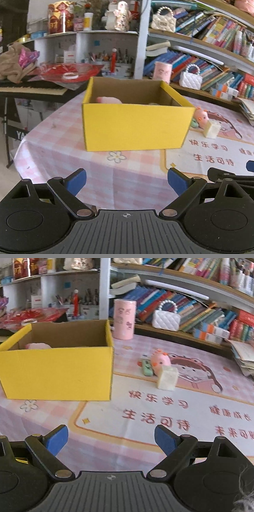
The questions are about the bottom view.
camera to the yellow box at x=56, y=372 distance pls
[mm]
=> 268 mm from the camera.
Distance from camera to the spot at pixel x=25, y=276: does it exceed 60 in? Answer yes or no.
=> no
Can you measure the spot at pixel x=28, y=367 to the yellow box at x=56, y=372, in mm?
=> It's about 55 mm.
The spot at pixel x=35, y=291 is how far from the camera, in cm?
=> That's 95.1 cm.
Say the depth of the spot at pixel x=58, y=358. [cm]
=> The depth is 25.2 cm.
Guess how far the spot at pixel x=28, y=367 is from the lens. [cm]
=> 25.2 cm, roughly.
